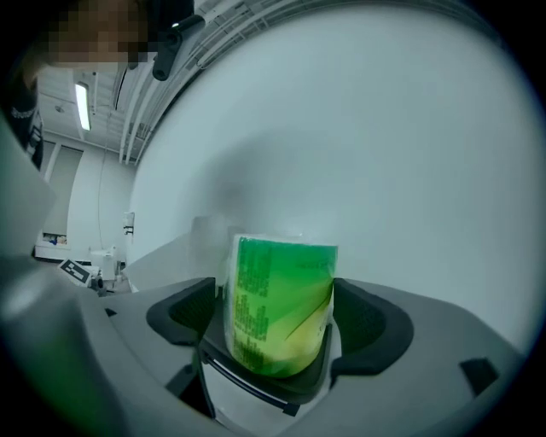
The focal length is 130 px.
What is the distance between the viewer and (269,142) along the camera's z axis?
186mm

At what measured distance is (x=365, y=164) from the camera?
0.118 meters

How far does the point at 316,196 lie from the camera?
143 millimetres

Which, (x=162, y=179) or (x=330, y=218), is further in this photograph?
(x=162, y=179)

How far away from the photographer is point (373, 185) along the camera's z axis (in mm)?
113

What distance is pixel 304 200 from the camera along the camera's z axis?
0.149 meters

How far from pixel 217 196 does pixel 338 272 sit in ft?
0.738

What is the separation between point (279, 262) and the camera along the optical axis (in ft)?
0.176

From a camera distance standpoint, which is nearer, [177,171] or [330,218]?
[330,218]

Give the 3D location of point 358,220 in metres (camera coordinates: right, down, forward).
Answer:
(0.089, 0.004, 0.118)

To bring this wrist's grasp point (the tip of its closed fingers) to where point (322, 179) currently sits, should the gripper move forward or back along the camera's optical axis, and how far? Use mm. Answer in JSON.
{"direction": "forward", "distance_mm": 35}

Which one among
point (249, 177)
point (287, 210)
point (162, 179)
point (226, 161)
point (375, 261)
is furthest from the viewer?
point (162, 179)

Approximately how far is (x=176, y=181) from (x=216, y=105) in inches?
11.09

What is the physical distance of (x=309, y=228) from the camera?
14.3cm

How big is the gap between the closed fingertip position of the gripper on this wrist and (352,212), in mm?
109

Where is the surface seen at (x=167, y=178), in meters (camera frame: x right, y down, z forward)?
(-0.422, -0.152, 0.427)

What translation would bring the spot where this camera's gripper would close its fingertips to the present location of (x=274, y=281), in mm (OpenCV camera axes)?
(8, -25, -55)

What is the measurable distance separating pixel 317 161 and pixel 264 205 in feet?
0.295

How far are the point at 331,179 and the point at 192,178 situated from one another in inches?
12.76

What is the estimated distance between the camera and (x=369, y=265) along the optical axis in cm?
10.6

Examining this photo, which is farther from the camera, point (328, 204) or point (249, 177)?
point (249, 177)

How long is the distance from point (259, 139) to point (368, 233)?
0.207 m

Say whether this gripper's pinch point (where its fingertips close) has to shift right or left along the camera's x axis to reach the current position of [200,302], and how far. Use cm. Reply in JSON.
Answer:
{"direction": "left", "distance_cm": 3.3}

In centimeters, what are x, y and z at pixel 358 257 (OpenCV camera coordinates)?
(8.8, 4.2, 11.3)

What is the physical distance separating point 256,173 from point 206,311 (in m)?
0.178

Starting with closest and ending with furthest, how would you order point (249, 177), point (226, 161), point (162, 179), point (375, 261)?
1. point (375, 261)
2. point (249, 177)
3. point (226, 161)
4. point (162, 179)

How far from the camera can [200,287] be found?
62 millimetres
